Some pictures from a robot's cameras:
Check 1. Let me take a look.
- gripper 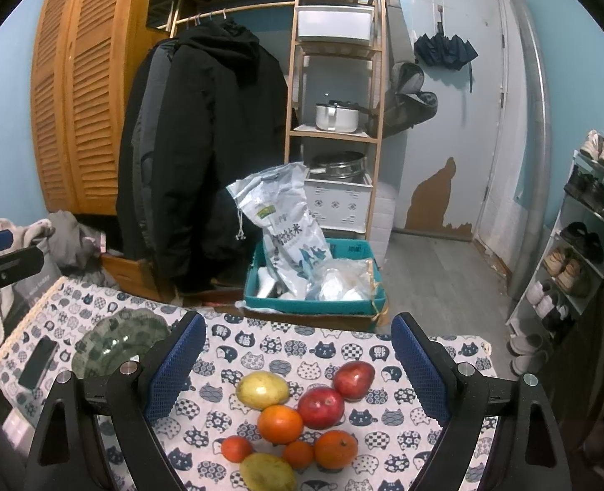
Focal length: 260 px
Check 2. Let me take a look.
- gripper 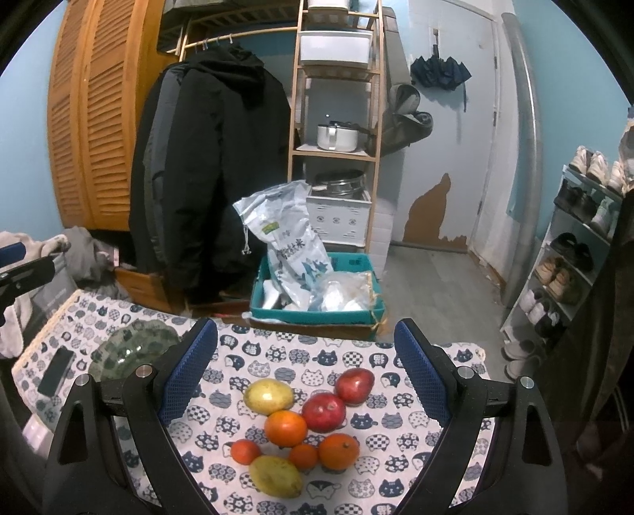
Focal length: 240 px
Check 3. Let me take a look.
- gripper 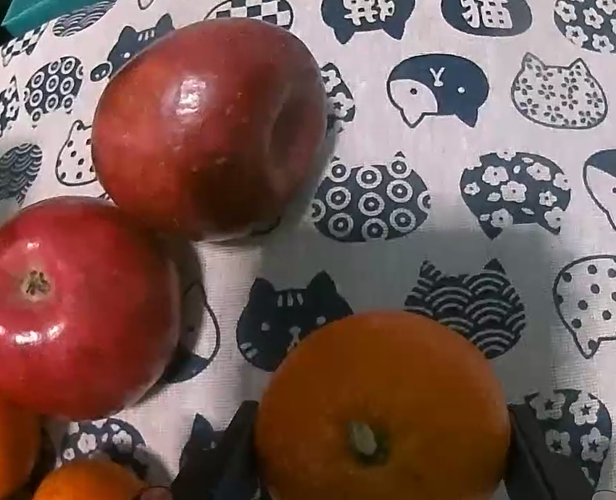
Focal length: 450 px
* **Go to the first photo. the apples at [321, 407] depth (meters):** 0.312
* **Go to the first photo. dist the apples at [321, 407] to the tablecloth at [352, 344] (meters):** 0.162
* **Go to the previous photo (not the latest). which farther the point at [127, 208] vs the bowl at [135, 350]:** point at [127, 208]
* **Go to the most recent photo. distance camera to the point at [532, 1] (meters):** 0.157
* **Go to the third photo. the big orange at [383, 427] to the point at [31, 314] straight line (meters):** 0.091
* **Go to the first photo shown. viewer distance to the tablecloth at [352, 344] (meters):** 0.453
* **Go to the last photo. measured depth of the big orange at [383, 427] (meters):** 0.083
